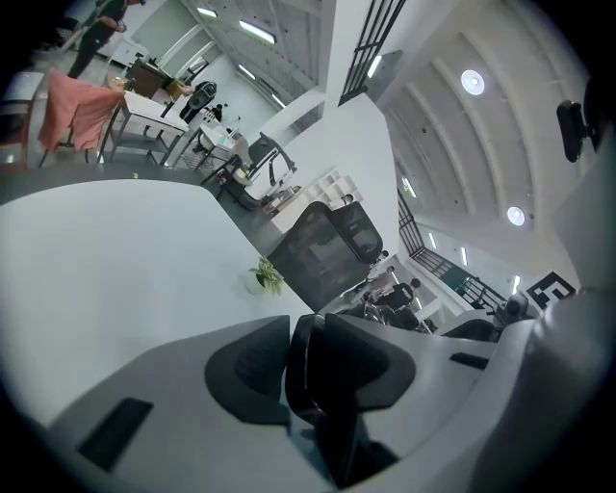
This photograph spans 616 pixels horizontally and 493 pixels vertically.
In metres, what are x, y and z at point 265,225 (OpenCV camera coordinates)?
(-0.717, -0.268, 2.529)

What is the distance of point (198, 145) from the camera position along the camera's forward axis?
2295 mm

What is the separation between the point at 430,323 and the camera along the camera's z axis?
9.486ft

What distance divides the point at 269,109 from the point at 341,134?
365.6cm

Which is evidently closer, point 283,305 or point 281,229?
point 283,305

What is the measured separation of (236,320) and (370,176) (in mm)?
3641

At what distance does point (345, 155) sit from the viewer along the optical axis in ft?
9.64

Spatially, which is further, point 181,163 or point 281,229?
point 281,229

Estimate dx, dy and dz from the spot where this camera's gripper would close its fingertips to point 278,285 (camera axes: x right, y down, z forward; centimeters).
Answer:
(-6.9, 4.8, 20.9)

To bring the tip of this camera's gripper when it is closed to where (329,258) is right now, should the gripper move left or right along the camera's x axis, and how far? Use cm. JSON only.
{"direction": "right", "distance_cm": 11.5}

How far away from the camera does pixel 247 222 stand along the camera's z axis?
6.820 feet

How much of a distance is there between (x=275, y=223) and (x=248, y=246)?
2.69m

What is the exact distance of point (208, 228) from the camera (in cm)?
31.2

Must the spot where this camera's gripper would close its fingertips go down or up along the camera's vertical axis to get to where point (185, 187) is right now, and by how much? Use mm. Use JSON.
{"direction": "up", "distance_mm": 199}

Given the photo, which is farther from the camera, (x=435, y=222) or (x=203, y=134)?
(x=435, y=222)

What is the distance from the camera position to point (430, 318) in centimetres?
318.7

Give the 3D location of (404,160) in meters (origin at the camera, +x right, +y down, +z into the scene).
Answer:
(4.213, -3.426, 5.020)

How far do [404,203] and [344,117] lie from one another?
3.55m

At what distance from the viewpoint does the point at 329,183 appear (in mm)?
3074

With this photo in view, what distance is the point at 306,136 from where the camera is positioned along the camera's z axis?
2869 millimetres

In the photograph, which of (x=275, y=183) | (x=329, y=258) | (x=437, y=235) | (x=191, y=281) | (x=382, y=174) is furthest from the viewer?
(x=437, y=235)

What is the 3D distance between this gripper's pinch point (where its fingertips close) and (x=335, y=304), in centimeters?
343.8

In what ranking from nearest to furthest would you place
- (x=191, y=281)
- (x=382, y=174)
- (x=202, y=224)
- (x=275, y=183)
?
(x=191, y=281)
(x=202, y=224)
(x=275, y=183)
(x=382, y=174)

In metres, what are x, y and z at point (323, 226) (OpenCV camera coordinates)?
(0.088, -0.068, 0.694)

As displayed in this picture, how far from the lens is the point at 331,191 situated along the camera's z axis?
312.7 cm

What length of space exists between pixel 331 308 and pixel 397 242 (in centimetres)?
248.4

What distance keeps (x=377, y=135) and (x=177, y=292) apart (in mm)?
4086
